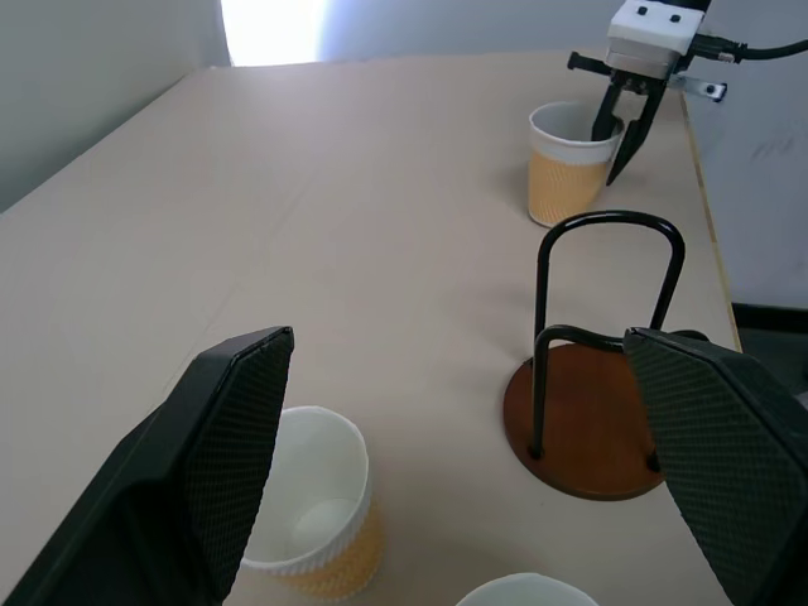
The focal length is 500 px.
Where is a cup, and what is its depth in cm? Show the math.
Position in the image: (571, 164)
Opposite edges: (531, 163), (610, 165)
Apparent size = √((610 - 531)² + (165 - 163)²) = 79 px
Real size ≈ 6.2 cm
Distance = focal length · real size / apparent size = 500 · 6.2 / 79 = 39.2 cm
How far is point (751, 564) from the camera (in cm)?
6.6
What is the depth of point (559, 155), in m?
0.388
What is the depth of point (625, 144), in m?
0.395
